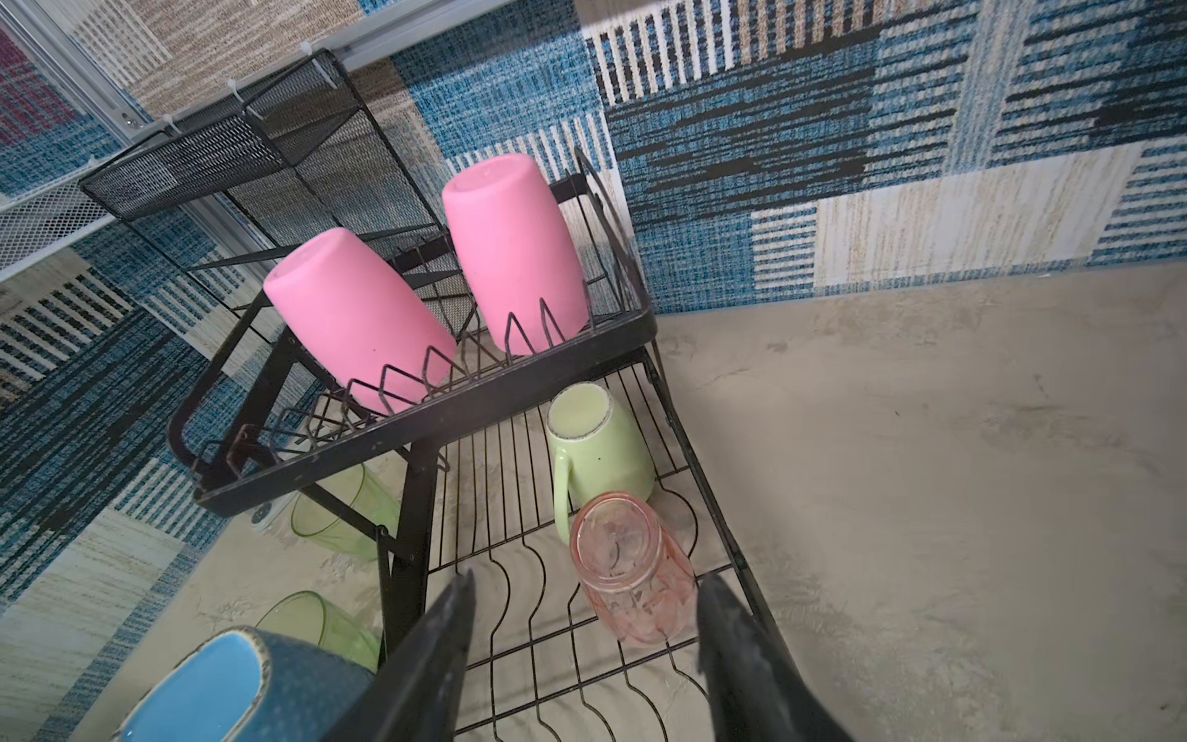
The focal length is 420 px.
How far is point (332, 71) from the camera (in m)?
0.416
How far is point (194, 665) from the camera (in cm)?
16.5
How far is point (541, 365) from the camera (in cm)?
21.3
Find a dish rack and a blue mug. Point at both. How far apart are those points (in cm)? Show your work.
Dish rack: at (480, 480), depth ≈ 48.7 cm
Blue mug: at (257, 686), depth ≈ 15.9 cm
Offset in the image plane ≈ 1.0 cm
Depth offset = 48.7 - 15.9 = 32.8 cm
Total distance = √(offset in the image plane² + depth offset²) = √(1.0² + 32.8²) = 32.8 cm
